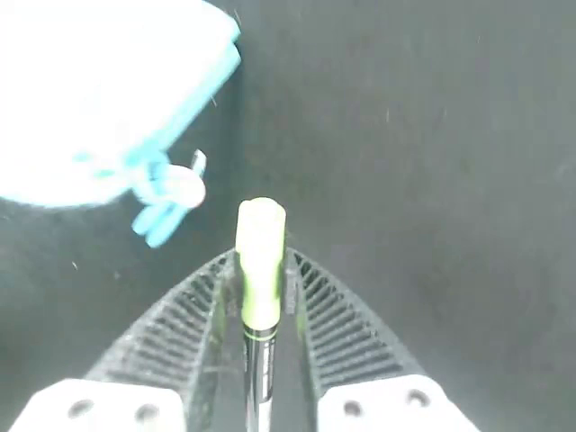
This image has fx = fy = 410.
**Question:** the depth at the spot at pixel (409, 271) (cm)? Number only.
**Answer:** 29.3

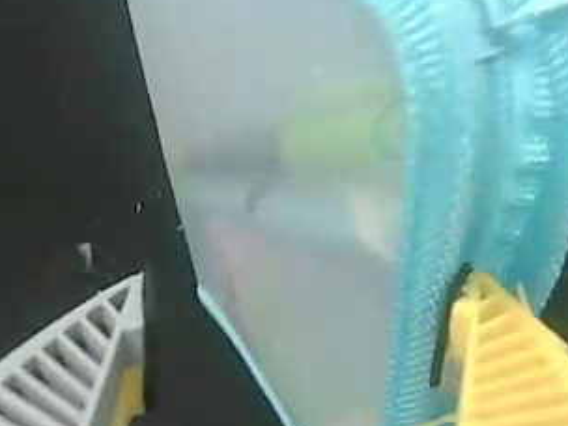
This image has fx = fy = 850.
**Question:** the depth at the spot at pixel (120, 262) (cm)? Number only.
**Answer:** 34.1

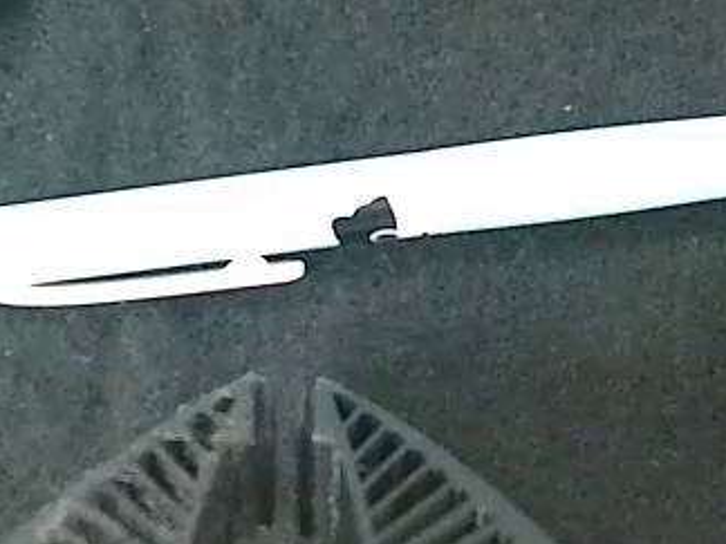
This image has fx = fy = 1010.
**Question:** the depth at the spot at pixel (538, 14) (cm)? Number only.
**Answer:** 14.3

